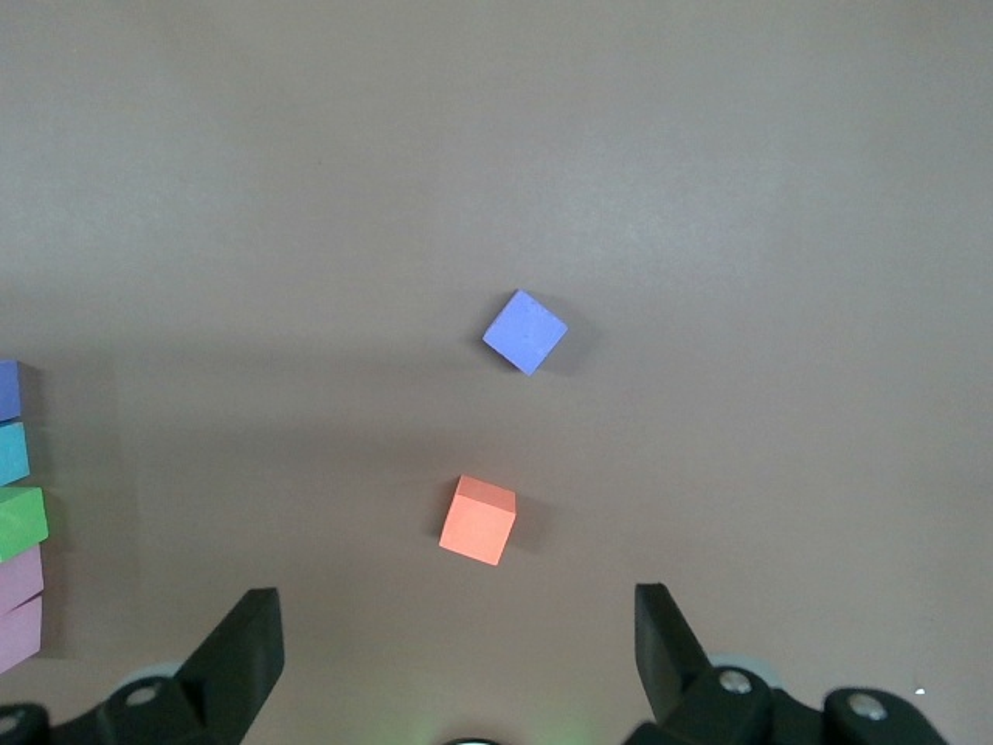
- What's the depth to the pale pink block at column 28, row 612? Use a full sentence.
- Judging by eye, the pale pink block at column 28, row 612 is 67.1cm from the camera.
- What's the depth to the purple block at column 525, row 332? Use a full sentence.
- Judging by eye, the purple block at column 525, row 332 is 57.0cm from the camera.
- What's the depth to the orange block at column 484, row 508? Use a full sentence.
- Judging by eye, the orange block at column 484, row 508 is 59.9cm from the camera.
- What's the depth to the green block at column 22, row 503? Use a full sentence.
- Judging by eye, the green block at column 22, row 503 is 63.8cm from the camera.
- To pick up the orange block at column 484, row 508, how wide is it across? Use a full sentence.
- A gripper closing on the orange block at column 484, row 508 needs an opening of about 6.2cm.
